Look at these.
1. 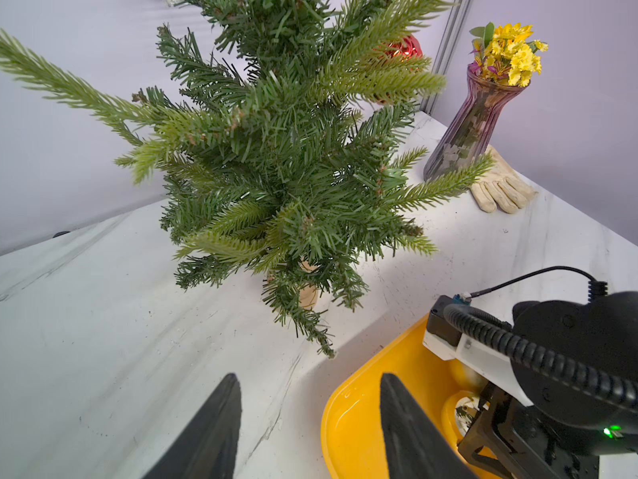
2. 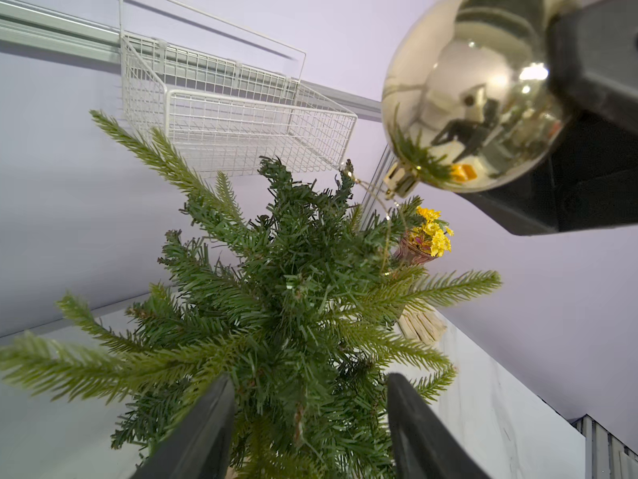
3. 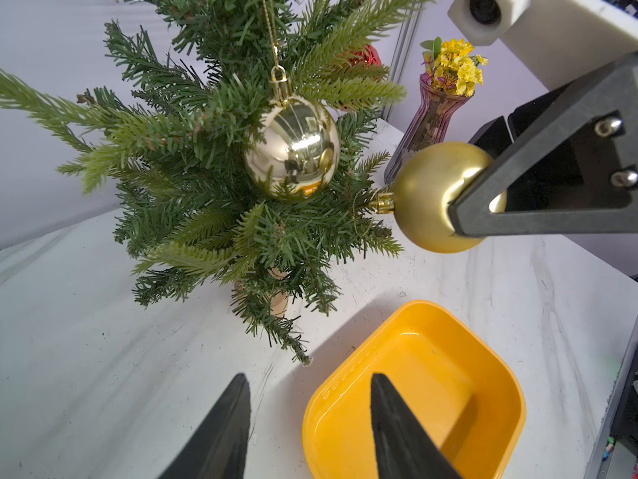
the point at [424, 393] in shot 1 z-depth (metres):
0.347
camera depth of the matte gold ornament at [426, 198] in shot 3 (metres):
0.138
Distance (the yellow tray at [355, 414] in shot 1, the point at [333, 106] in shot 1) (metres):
0.320
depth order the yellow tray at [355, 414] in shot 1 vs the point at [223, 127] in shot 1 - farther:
yellow tray at [355, 414] in shot 1
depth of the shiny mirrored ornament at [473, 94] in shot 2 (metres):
0.074
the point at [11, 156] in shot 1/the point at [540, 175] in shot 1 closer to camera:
point at [11, 156] in shot 1
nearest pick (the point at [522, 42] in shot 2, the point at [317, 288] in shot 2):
point at [522, 42] in shot 2
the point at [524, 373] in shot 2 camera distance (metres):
0.701
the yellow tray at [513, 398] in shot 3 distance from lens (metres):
0.309
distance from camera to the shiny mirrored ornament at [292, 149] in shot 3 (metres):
0.144
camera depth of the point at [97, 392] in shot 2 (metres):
0.116
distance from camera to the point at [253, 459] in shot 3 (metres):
0.298
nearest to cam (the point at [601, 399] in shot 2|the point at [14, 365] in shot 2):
point at [14, 365] in shot 2
